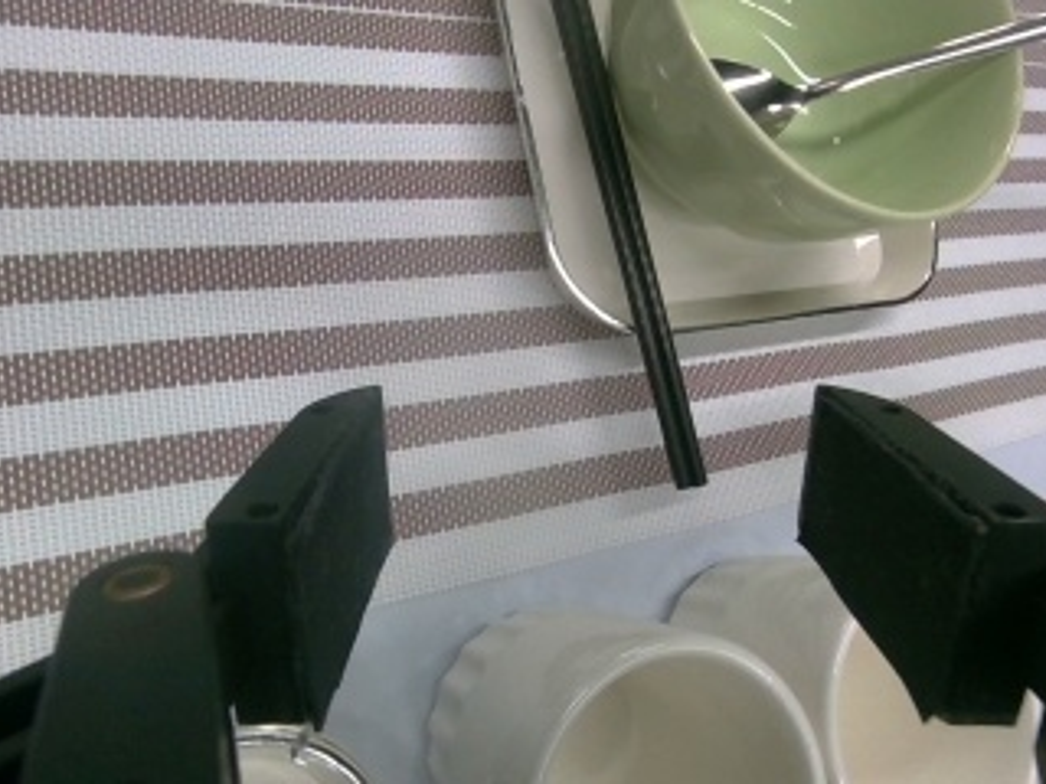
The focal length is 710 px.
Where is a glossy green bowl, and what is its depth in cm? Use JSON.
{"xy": [894, 151], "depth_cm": 22.2}
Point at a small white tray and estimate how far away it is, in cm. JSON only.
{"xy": [737, 279], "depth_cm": 23.1}
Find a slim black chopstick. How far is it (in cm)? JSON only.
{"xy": [590, 83], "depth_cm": 19.7}
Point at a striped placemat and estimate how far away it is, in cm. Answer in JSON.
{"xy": [223, 236], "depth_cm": 17.6}
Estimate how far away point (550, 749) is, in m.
0.115
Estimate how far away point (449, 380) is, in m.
0.191
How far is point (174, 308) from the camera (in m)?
0.169
